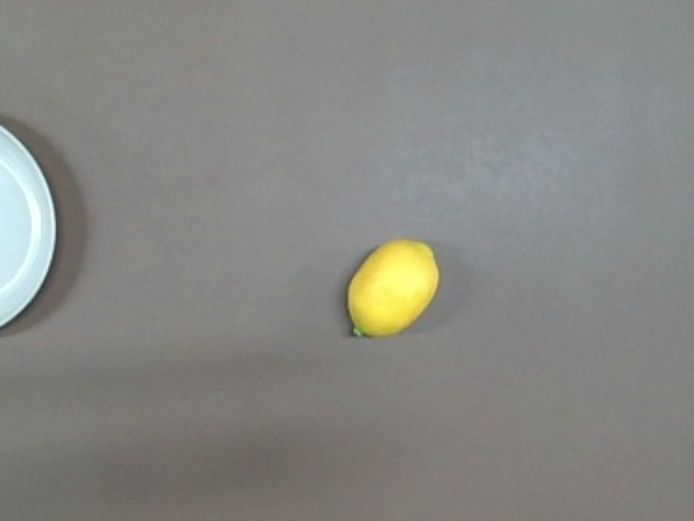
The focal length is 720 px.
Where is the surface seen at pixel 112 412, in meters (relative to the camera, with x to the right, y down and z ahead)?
(-0.209, 0.136, 0.633)

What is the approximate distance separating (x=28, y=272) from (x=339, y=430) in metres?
0.301

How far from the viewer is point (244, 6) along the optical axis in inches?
24.59

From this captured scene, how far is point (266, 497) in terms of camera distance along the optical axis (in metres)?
0.632

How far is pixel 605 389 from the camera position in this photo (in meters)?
0.623

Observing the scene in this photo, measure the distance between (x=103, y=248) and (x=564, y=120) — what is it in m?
0.412

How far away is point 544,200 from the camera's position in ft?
2.040

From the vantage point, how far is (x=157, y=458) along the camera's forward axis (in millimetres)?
633

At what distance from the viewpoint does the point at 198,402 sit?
632 mm

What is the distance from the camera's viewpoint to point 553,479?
2.052ft

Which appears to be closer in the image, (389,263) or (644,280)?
(389,263)

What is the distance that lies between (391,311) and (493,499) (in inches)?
8.04

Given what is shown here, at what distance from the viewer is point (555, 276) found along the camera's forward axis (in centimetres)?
62.3

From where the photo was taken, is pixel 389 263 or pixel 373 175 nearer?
pixel 389 263

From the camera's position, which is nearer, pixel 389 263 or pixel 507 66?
pixel 389 263

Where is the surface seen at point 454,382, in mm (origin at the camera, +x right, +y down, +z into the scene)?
(95, 107, 626)

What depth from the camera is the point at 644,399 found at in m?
0.622

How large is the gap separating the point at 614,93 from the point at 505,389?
26.9cm

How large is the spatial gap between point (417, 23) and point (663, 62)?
0.210m

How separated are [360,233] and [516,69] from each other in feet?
0.626

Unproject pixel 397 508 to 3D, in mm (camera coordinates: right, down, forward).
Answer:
(45, 223, 630)
